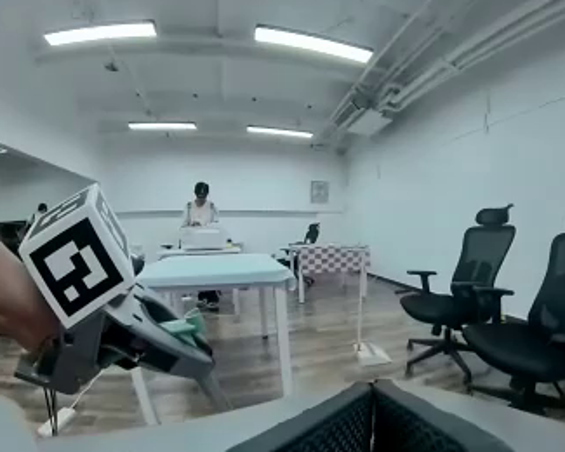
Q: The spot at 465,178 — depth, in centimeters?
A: 250.3 centimeters
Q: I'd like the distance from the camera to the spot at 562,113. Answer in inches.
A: 51.2 inches
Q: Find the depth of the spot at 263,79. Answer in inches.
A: 163.3 inches
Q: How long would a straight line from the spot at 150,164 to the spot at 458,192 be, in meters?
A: 5.771 meters
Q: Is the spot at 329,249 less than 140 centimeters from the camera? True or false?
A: False
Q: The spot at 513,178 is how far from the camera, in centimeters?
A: 183.8 centimeters
